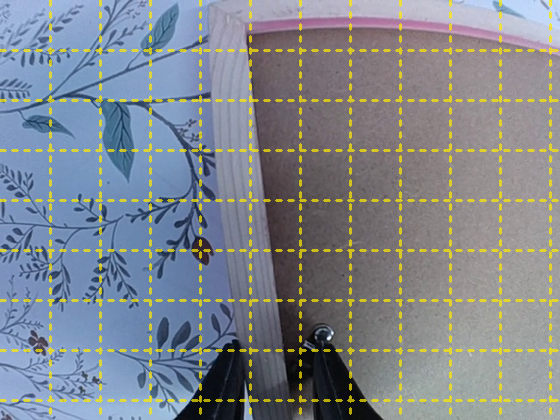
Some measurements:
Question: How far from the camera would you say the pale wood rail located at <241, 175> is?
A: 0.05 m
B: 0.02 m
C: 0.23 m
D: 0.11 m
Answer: D

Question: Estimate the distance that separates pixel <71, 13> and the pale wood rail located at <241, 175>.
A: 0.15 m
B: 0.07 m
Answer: A

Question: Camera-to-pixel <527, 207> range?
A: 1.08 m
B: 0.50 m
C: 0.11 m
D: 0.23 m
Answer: C

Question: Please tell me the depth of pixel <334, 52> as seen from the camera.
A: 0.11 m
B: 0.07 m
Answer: A

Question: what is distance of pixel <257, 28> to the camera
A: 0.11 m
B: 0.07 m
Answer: A

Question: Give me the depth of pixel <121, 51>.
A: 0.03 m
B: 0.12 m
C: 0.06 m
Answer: B

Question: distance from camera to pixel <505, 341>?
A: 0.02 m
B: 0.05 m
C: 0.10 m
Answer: C

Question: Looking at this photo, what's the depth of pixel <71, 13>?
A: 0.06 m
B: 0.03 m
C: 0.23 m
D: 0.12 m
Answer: D

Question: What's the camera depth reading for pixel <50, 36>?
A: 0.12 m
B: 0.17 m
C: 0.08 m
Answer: A

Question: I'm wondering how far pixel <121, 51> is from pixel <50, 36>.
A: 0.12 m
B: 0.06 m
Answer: B

